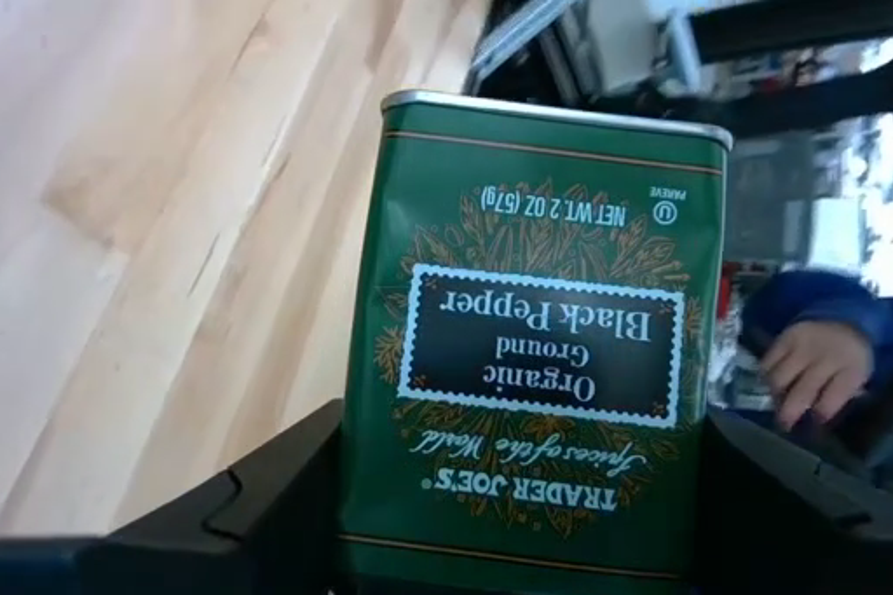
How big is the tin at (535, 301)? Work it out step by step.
Physical span ≈ 7.4 cm
Edge pixels: (507, 591), (555, 109)
Span in the image = √((555 − 507)² + (591 − 109)²) = 484 px
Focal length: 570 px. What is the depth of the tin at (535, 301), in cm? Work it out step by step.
Depth = focal length × physical span ÷ span in the image = 570 × 7.4 ÷ 484 = 8.7 cm
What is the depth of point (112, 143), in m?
0.254
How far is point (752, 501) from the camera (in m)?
0.072
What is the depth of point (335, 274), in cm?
37.9
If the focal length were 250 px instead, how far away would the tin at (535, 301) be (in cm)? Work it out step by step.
Depth = focal length × physical span ÷ span in the image = 250 × 7.4 ÷ 484 = 3.8 cm
